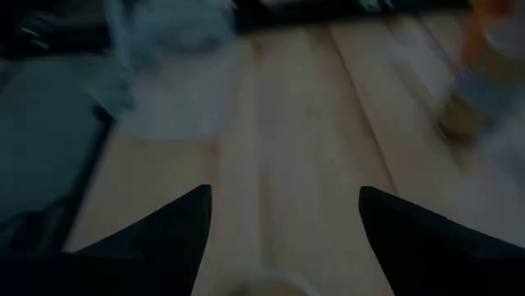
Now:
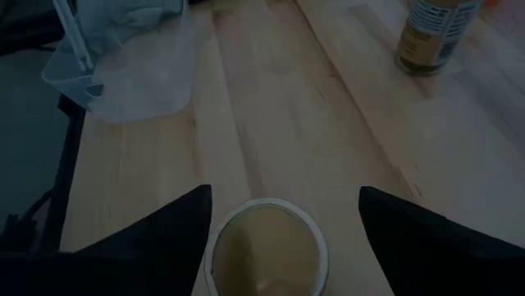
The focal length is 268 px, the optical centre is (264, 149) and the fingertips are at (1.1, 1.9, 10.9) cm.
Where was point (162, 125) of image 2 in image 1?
[185, 148]
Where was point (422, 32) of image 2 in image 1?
[465, 104]
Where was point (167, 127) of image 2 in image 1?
[191, 149]
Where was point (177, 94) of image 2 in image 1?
[206, 121]
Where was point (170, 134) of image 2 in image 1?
[191, 158]
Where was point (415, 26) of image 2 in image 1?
[459, 97]
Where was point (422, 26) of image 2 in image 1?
[466, 98]
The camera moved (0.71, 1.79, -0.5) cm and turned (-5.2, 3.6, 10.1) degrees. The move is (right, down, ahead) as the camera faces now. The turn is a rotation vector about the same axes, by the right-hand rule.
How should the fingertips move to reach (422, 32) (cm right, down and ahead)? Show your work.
In image 1: (465, 104)
Lens distortion: small
Without the rotation = (465, 104) rotated by (5.2, -3.6, -10.1) degrees = (432, 48)
Parallax in y = 48 − 32 = 16 px
Pixels from centre = 48 − 149 = -101 px
Depth = (focal length × move down − pixels from centre × move ahead) / parallax = (268 × 1.79 − (-101) × (-0.5)) / 16 = (479.72 − 50.5) / 16 = 429.22 / 16 = 26.8 cm
Right of the camera ≈ 15.9 cm
Down from the camera ≈ -11.9 cm
Offset = (right, down, depth) − fingertips = (15.9, -11.9, 26.8) − (1.1, 1.9, 10.9) = (14.8, -13.8, 15.9) cm
Between the fingers? no
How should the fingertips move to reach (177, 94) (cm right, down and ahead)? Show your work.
In image 1: (206, 121)
Lens distortion: small
Without the rotation = (206, 121) rotated by (5.2, -3.6, -10.1) degrees = (181, 108)
Parallax in y = 108 − 94 = 14 px
Pixels from centre = 108 − 149 = -41 px
Depth = (focal length × move down − pixels from centre × move ahead) / parallax = (268 × 1.79 − (-41) × (-0.5)) / 14 = (479.72 − 20.5) / 14 = 459.22 / 14 = 32.8 cm
Right of the camera = (x − centre x) × depth / focal length = (177 − 264) × 32.8 / 268 = -10.6 cm
Down from the camera = (y − centre y) × depth / focal length = (94 − 149) × 32.8 / 268 = -6.7 cm
Offset = (right, down, depth) − fingertips = (-10.6, -6.7, 32.8) − (1.1, 1.9, 10.9) = (-11.7, -8.6, 21.9) cm
Between the fingers? no
